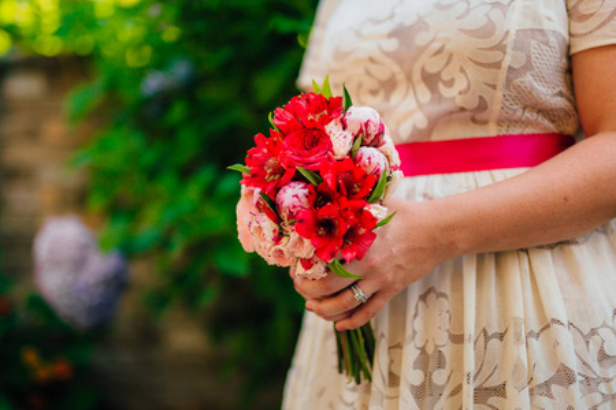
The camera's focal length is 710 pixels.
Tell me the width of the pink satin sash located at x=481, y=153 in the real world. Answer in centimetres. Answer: 3.7cm.
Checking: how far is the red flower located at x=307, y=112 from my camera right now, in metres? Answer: 0.708m.
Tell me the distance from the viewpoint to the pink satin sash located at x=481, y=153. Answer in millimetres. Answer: 790mm.
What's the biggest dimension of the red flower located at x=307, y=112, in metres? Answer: 0.069m.
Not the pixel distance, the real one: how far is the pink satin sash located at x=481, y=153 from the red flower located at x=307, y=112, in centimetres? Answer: 21.3cm.
